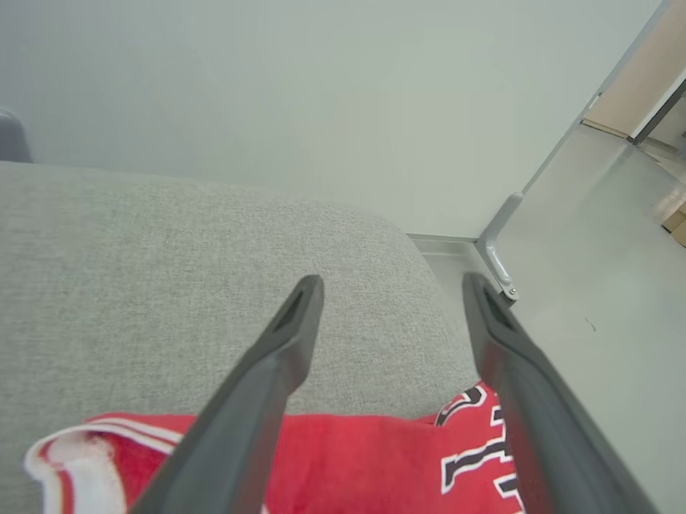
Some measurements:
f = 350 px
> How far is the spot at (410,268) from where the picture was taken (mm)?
~330 mm
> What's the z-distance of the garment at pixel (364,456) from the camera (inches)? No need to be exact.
~6 in
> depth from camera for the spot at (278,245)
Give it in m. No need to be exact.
~0.29 m
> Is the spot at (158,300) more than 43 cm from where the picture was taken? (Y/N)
N
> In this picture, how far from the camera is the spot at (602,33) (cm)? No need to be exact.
~56 cm
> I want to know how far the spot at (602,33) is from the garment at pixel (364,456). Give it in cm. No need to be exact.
~77 cm
